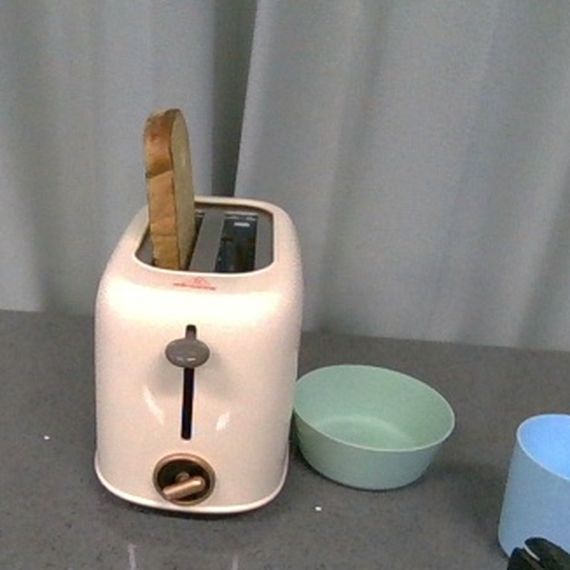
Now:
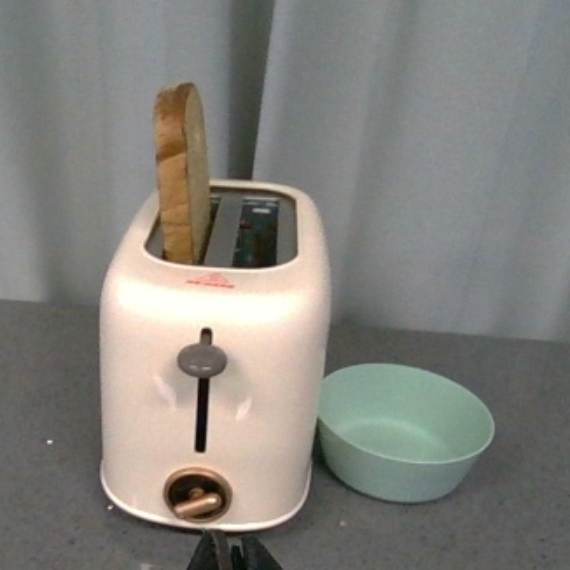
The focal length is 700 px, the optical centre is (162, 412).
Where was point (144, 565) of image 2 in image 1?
[134, 545]
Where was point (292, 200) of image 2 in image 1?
[270, 214]
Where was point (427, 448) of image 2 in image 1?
[394, 439]
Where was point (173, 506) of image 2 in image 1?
[162, 489]
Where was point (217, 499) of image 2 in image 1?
[202, 482]
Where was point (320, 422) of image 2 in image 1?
[297, 415]
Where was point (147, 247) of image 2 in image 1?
[138, 255]
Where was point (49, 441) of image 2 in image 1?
[46, 437]
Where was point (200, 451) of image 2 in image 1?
[186, 438]
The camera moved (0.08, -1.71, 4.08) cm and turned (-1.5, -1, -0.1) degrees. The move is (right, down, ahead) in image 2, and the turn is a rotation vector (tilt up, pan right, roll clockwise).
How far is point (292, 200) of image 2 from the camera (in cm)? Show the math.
Match in image 1: (270, 214)
Lens distortion: small
With the camera's turn undone = (270, 214) rotated by (1.5, 1, 0.1) degrees = (284, 194)
Disparity in x = 284 - 292 = -8 px, too small to triangulate
Depth by eye ~ 47.9 cm
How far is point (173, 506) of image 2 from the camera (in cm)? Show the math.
Match in image 1: (162, 489)
Lens distortion: small
With the camera's turn undone = (162, 489) rotated by (1.5, 1, 0.1) degrees = (174, 471)
Disparity in y = 471 - 506 = -35 px
Pixels from centre = 471 - 412 = 59 px
Depth = (focal length * move down - pixels from centre * move ahead) / disparity = (700 * (-1.71) - 59 * 4.08) / (-35) = (-1197 - 240.72) / (-35) = -1437.72 / (-35) = 41.1 cm
